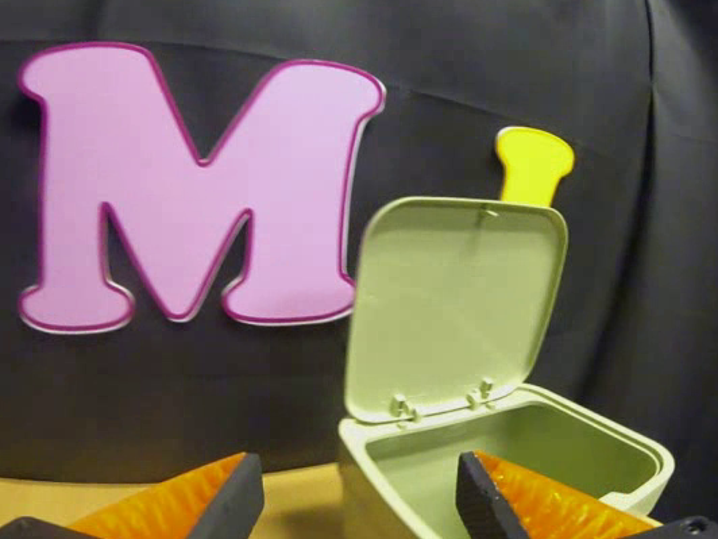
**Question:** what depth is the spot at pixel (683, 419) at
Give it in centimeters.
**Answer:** 61.5 cm

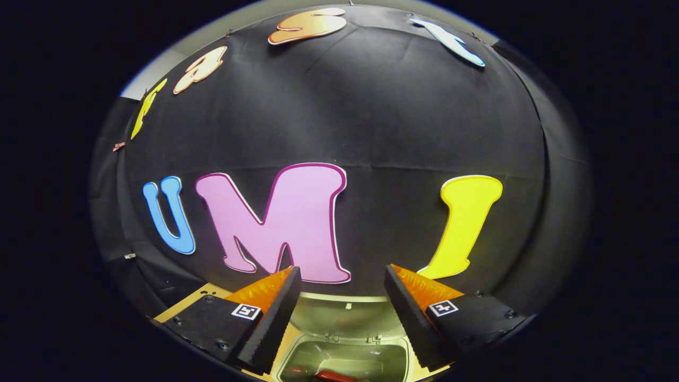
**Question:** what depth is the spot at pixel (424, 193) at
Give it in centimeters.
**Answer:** 26.3 cm

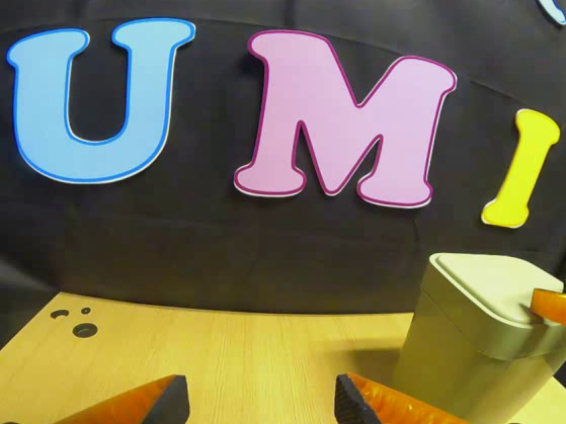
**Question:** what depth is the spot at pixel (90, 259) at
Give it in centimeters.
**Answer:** 54.2 cm

